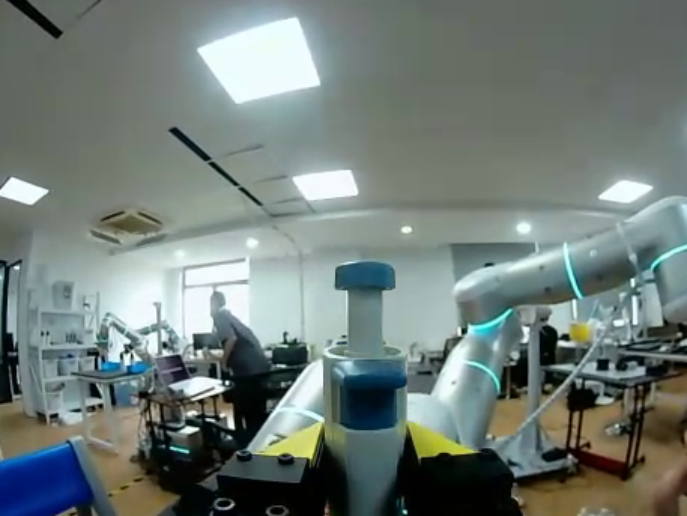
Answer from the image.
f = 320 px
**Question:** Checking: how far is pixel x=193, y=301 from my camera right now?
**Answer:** I'd say 229.0 inches.

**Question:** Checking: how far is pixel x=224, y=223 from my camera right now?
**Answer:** I'd say 165.2 inches.

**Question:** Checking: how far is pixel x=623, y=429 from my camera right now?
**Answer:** I'd say 71.5 inches.

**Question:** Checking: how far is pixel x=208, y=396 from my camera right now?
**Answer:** I'd say 72.7 inches.

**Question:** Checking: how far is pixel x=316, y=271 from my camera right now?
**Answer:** I'd say 217.3 inches.

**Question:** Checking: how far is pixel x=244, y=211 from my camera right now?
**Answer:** I'd say 152.9 inches.

